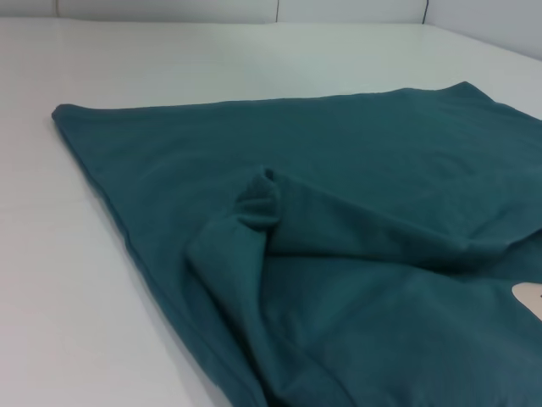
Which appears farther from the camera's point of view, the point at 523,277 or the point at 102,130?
the point at 102,130

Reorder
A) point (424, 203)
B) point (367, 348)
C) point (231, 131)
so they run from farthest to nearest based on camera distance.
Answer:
point (231, 131)
point (424, 203)
point (367, 348)

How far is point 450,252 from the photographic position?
33.4 centimetres

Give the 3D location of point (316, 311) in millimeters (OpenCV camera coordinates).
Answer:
(28, 56, 279)

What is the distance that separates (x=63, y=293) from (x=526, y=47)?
0.998 metres

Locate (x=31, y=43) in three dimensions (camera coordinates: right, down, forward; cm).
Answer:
(-31.0, -21.7, 69.3)

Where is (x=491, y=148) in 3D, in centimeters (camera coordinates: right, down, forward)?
(23.0, -5.9, 53.0)

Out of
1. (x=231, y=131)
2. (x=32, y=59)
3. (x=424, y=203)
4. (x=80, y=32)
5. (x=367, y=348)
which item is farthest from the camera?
(x=80, y=32)

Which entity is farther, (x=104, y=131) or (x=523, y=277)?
(x=104, y=131)

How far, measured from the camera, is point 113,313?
0.269 meters

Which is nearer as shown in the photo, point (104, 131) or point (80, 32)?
point (104, 131)

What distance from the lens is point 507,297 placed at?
1.025 feet

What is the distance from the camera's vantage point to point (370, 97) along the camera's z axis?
2.120ft

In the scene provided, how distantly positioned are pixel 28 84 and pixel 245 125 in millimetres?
241

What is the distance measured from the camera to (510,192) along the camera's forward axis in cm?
44.5

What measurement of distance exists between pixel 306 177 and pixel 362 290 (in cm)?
14.9

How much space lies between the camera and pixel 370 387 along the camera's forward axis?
238 mm

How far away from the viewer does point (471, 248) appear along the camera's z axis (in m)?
0.340

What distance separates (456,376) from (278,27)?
829mm

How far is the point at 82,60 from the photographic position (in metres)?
0.654

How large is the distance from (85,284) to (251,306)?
95 millimetres

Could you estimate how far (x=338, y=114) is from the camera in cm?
57.9

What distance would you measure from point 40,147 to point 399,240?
29.5 centimetres
